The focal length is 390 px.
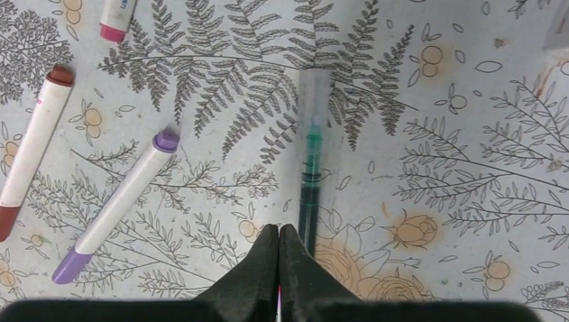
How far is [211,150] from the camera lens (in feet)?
0.679

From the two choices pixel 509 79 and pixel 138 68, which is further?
pixel 138 68

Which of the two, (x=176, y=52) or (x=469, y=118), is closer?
(x=469, y=118)

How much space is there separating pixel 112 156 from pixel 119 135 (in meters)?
0.013

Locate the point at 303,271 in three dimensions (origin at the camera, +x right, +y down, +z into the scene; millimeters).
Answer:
(5, 27, 94)

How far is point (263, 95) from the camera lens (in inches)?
7.70

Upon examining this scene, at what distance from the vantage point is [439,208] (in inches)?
7.47

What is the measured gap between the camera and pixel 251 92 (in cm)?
19.7

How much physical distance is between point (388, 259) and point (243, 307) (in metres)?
0.144

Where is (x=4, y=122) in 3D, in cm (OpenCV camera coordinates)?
(-16.5, -2.3, 22.8)

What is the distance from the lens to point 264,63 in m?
0.193

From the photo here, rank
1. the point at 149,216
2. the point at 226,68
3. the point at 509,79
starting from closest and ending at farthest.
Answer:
the point at 509,79 → the point at 226,68 → the point at 149,216

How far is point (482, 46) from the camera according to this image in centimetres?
17.3

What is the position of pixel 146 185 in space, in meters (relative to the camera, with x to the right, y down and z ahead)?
(-0.076, 0.014, 0.213)

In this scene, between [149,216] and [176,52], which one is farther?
[149,216]

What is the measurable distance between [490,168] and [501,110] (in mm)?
27

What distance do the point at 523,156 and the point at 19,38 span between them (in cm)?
26.5

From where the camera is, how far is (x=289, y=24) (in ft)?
0.612

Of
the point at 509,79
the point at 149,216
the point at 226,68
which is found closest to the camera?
the point at 509,79

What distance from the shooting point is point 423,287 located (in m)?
0.199

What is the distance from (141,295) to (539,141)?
231 millimetres

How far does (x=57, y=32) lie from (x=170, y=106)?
74 millimetres

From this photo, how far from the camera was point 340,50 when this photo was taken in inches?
7.27
